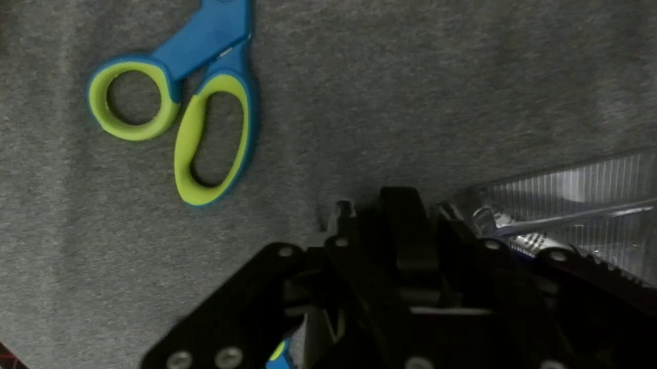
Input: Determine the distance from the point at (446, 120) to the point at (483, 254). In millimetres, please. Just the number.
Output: 89
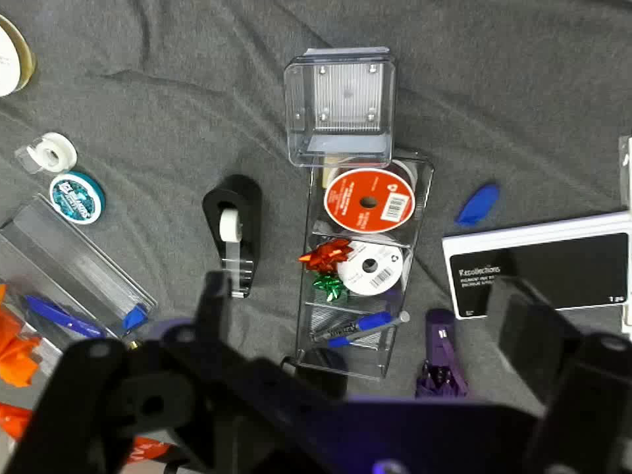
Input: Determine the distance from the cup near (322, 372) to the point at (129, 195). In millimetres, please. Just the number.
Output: 379
